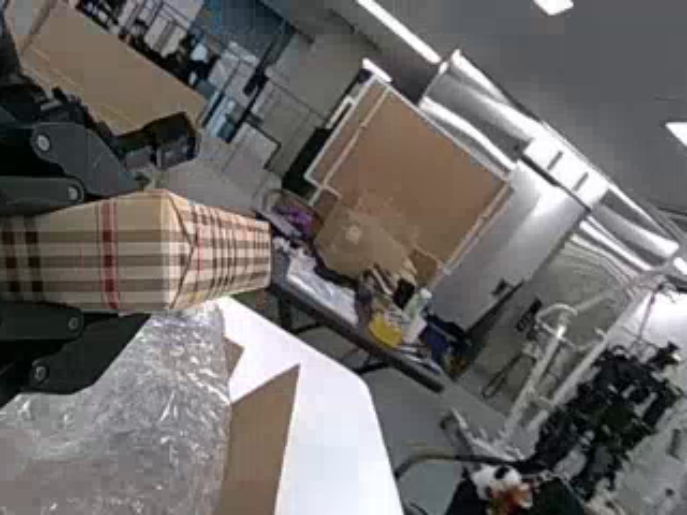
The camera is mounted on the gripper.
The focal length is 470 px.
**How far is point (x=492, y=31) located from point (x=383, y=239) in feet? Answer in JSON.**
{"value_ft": 8.3}

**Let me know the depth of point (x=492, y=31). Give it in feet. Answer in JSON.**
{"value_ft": 11.7}

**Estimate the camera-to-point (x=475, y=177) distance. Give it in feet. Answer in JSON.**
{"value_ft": 11.8}

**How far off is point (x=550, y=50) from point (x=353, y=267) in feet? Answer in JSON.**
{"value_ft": 8.4}

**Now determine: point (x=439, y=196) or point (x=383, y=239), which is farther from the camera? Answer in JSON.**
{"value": "point (x=439, y=196)"}

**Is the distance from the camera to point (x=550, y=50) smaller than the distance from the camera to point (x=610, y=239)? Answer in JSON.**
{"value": true}

